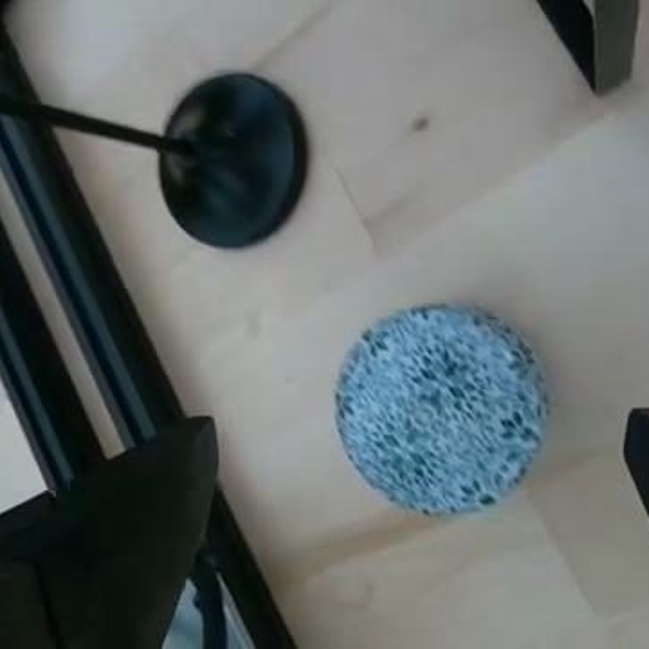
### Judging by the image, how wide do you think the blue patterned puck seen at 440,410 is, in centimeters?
6.7 cm

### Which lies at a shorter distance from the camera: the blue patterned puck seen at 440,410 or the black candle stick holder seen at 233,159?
the blue patterned puck

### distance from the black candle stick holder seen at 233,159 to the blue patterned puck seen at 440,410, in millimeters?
134 mm

